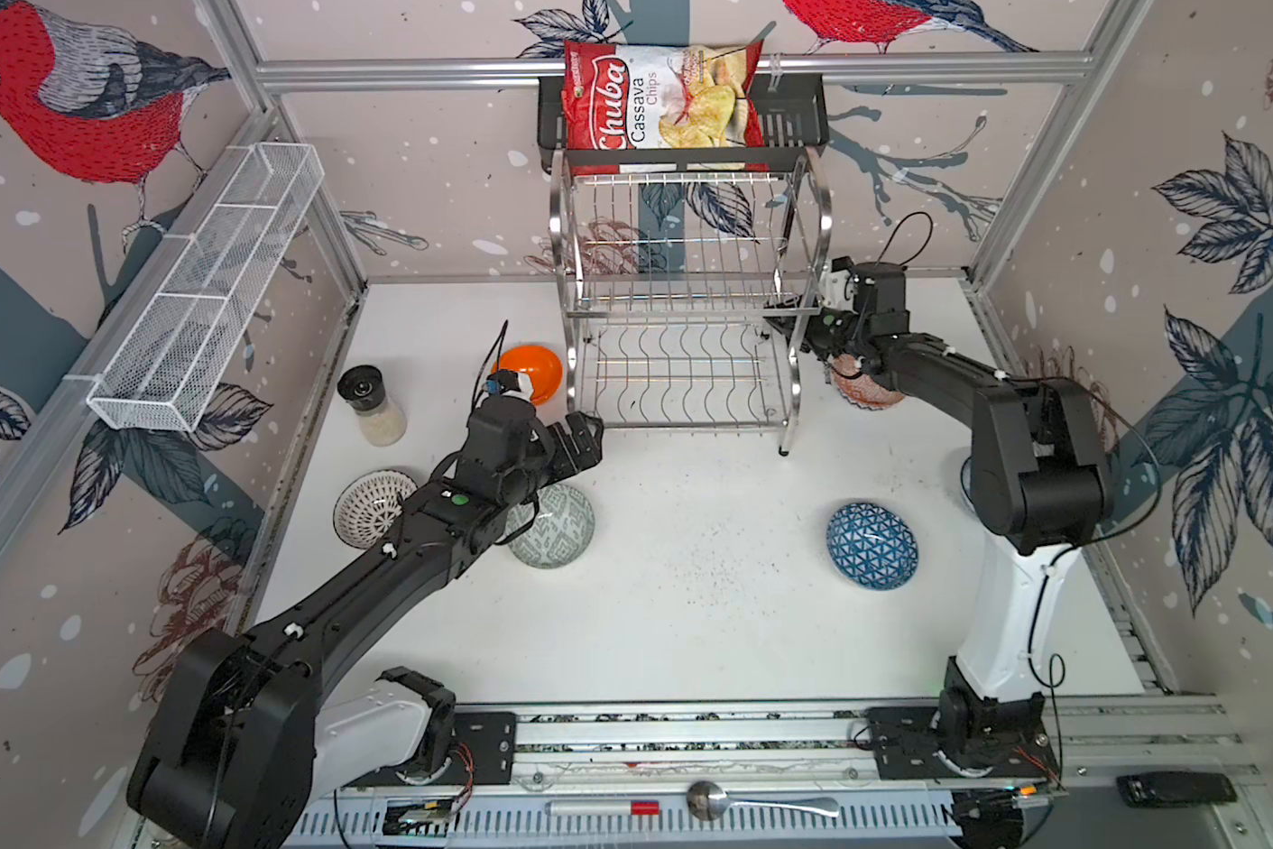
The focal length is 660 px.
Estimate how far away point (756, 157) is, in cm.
93.3
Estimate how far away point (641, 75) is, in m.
0.886
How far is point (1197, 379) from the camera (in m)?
0.793
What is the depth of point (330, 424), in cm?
105.0
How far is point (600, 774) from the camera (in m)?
0.732
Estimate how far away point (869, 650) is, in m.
0.824
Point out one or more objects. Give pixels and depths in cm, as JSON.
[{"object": "aluminium base rail", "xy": [699, 771], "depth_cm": 73.1}, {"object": "salt grinder with black cap", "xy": [364, 387], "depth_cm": 94.8}, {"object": "metal spoon", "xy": [706, 801], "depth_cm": 68.9}, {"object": "black remote device", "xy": [1155, 788], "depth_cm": 68.2}, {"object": "red cassava chips bag", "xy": [619, 95], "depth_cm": 90.8}, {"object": "dark blue geometric bowl", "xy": [866, 542], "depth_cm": 89.7}]
